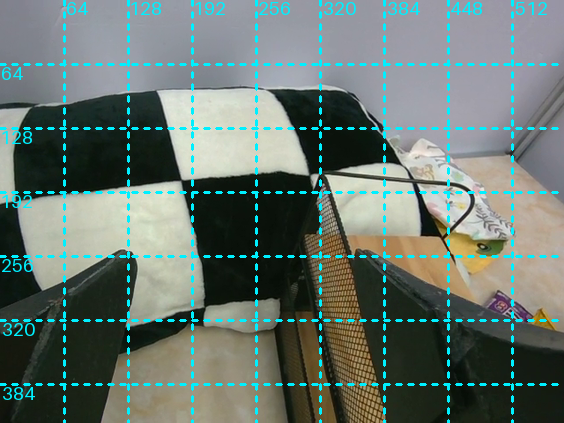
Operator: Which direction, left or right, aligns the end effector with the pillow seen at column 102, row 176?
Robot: left
